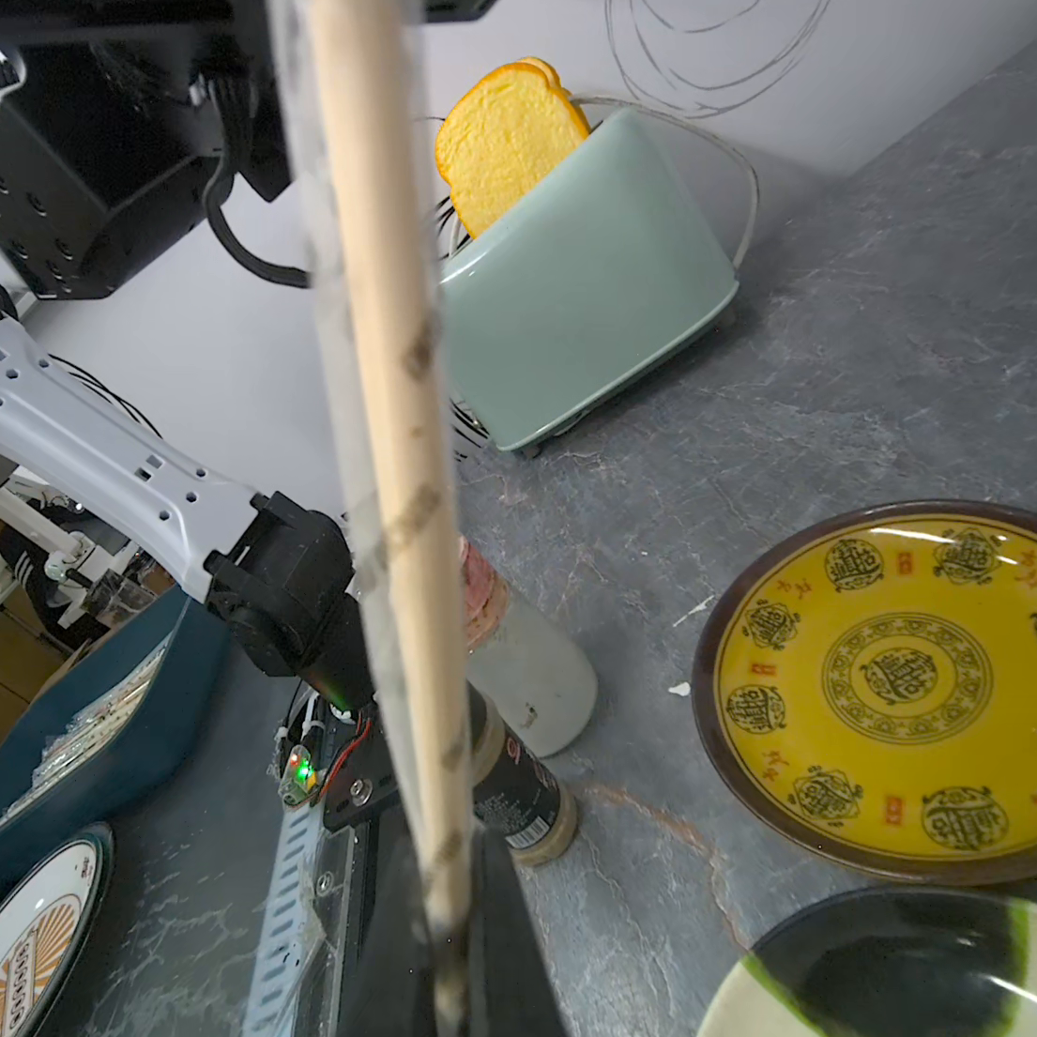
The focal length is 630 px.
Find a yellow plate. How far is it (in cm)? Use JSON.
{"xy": [944, 674], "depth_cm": 23.1}
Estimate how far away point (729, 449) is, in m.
0.397
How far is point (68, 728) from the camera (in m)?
0.765
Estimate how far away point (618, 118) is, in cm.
43.5
